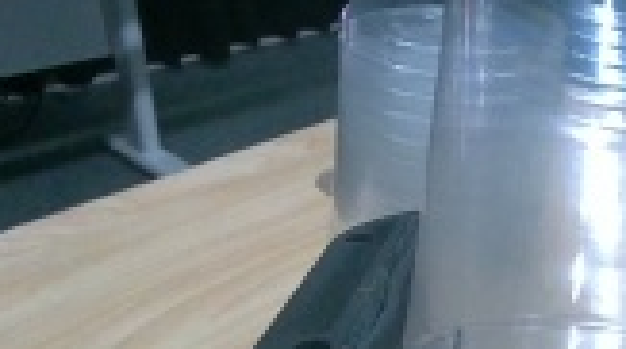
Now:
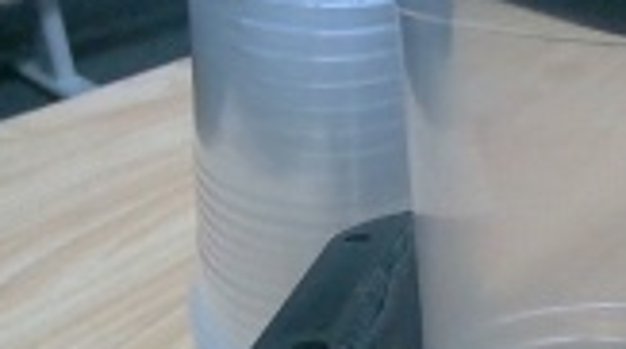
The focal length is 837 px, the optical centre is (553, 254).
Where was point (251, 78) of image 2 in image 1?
[391, 161]
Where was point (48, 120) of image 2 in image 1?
[157, 192]
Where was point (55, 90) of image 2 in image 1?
[141, 162]
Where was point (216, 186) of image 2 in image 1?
hidden
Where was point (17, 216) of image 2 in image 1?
[131, 280]
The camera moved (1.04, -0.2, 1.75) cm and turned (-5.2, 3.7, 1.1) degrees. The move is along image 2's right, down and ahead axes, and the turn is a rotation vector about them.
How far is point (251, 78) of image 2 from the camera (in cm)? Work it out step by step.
Same point in image 1: (391, 161)
Lens distortion: small
Without the rotation = (391, 161) rotated by (5.2, -3.7, -1.1) degrees = (329, 85)
Shift in x = 329 − 251 = 78 px
Pixels from centre = 329 − 553 = -224 px
Depth = (focal length × move right − pixels from centre × move ahead) / shift = (837 × 1.04 − (-224) × 1.75) / 78 = (870.48 − (-392)) / 78 = 1262.48 / 78 = 16.2 cm
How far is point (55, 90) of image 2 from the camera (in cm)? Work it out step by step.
Same point in image 1: (141, 162)
Lens distortion: small
Without the rotation = (141, 162) rotated by (5.2, -3.7, -1.1) degrees = (62, 88)
Shift in x = 62 − 55 = 7 px, too small to triangulate
Depth by eye ≈ 165.4 cm
